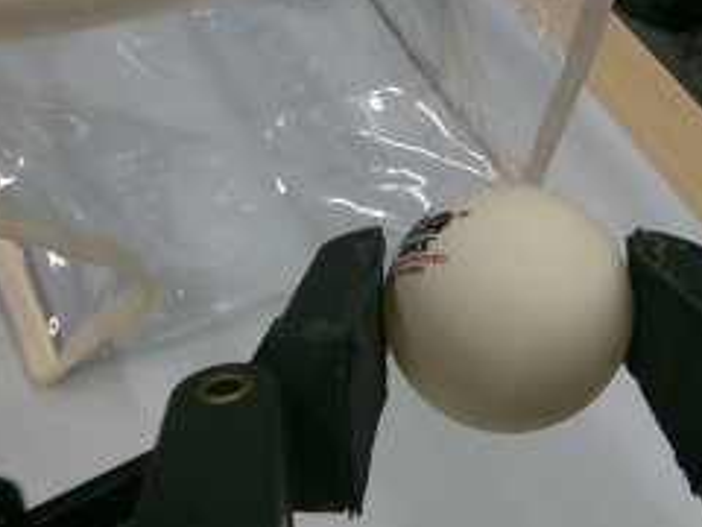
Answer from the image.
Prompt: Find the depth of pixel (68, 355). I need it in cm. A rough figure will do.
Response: Approximately 26 cm.

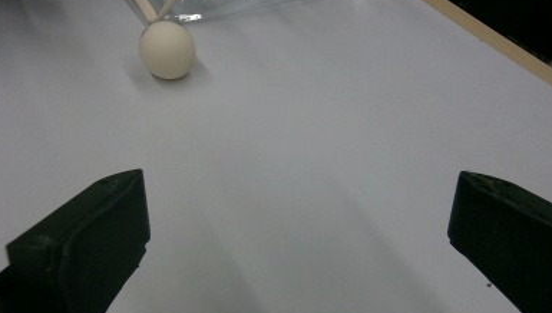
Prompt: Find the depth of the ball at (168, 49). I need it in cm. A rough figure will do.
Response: Approximately 21 cm.

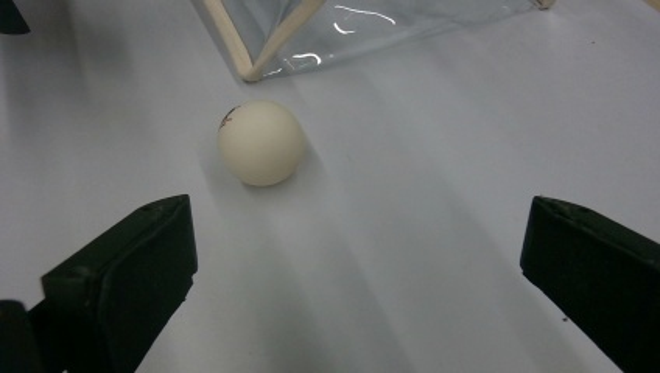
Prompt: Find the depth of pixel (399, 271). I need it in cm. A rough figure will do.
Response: Approximately 15 cm.

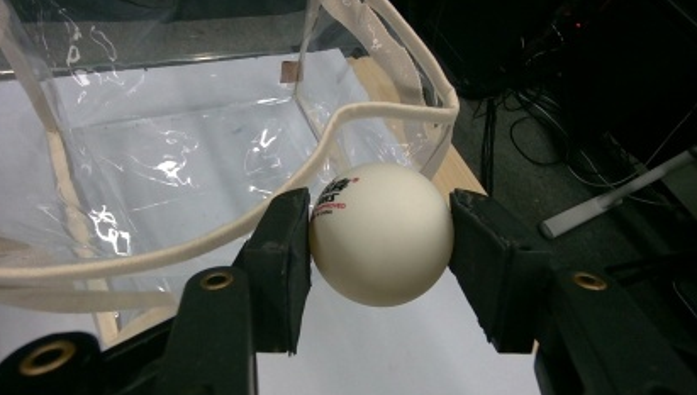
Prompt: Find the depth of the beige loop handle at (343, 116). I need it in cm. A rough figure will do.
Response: Approximately 18 cm.

